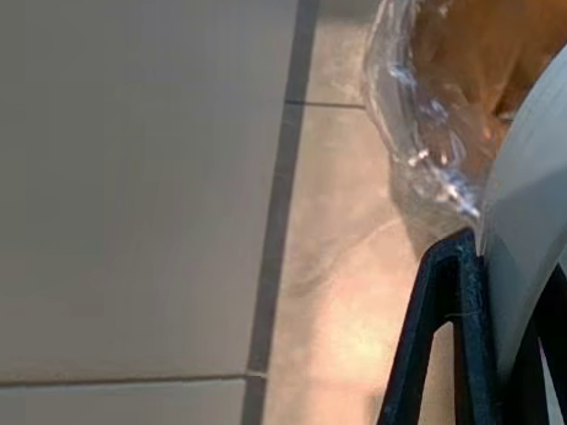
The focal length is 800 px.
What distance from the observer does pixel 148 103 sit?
0.43m

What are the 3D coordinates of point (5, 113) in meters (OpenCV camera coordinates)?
(-0.101, -0.036, 0.323)

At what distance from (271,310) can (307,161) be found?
137 mm

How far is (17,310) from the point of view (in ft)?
1.10

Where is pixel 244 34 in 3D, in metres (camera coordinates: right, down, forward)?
(-0.023, -0.114, 0.544)

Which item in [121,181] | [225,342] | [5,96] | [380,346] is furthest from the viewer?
[380,346]

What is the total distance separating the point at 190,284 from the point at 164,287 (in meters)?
0.04

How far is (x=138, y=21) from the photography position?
41.4 cm

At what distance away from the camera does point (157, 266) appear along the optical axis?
0.45 metres

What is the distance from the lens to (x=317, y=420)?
0.67 meters

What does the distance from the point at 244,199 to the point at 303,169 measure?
6.69 inches

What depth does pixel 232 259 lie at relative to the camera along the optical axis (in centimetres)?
54.8

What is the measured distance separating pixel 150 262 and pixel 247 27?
0.19 meters

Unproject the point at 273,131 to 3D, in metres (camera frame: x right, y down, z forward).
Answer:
(-0.005, -0.058, 0.607)

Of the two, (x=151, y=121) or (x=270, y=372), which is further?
(x=270, y=372)

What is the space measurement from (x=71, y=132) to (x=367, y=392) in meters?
0.39

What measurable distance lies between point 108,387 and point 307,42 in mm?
421

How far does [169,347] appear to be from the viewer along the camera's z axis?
0.47 metres

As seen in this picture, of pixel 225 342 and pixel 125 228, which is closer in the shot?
pixel 125 228

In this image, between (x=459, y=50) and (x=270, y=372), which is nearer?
(x=459, y=50)

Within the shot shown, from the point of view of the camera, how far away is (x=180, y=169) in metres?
0.47

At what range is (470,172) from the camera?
382 millimetres

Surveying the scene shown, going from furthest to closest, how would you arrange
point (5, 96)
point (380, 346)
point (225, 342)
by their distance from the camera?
point (380, 346), point (225, 342), point (5, 96)
